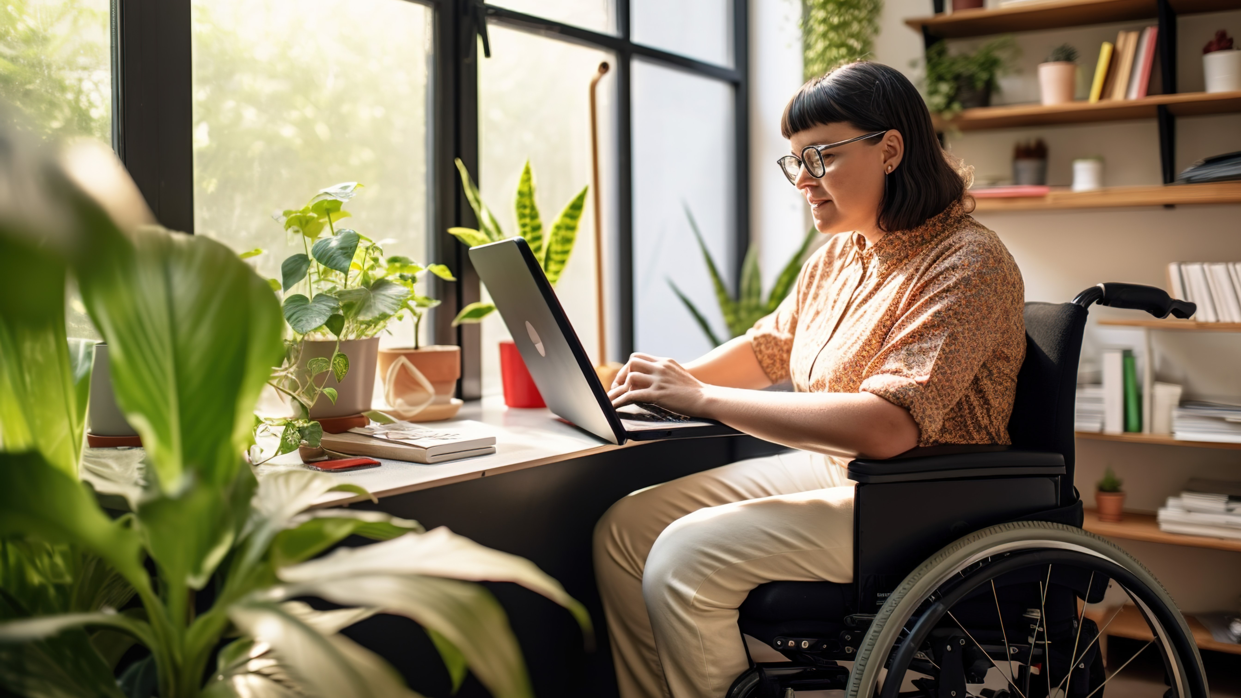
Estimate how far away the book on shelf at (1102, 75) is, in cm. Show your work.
Edges: (1109, 42), (1094, 102)
Physical size ≈ 18.3 cm
Apparent size = √((1109 - 1094)² + (102 - 42)²) = 62 px
Focal length ≈ 900 px
Depth = focal length · physical size / apparent size = 900 · 18.3 / 62 = 265.6 cm
